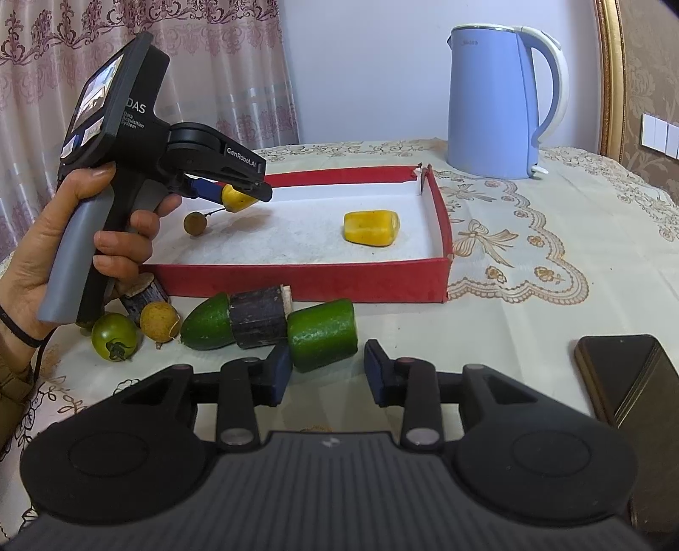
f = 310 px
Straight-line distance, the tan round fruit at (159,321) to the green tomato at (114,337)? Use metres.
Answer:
0.035 metres
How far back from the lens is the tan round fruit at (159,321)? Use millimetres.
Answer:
185 millimetres
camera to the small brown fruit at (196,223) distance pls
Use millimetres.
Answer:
313 millimetres
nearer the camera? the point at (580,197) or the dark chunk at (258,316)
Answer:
the dark chunk at (258,316)
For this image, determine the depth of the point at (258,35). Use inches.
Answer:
41.3 inches
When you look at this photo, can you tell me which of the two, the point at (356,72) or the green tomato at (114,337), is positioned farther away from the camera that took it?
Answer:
the point at (356,72)
